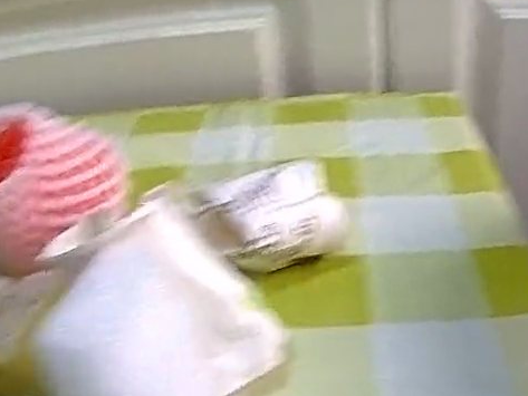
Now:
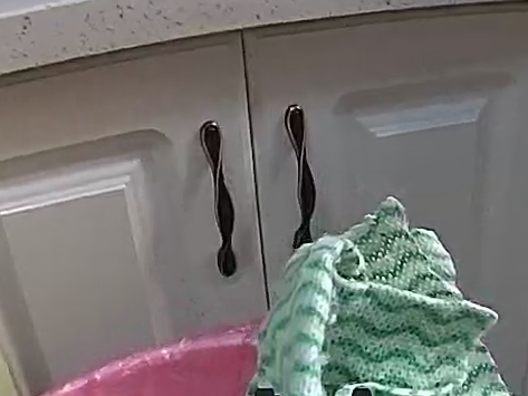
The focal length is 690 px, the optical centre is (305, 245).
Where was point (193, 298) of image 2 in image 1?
out of view
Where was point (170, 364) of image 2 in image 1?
out of view
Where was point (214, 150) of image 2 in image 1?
out of view
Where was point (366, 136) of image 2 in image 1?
out of view
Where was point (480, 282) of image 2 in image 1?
out of view
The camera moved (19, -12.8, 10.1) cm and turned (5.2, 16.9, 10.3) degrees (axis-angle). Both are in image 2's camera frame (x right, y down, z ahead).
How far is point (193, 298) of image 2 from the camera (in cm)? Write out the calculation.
Match in image 1: out of view, so can't triangulate
Depth by eye ≈ 56.0 cm
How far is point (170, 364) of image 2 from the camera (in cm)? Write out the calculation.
Match in image 1: out of view, so can't triangulate
Depth by eye ≈ 30.0 cm
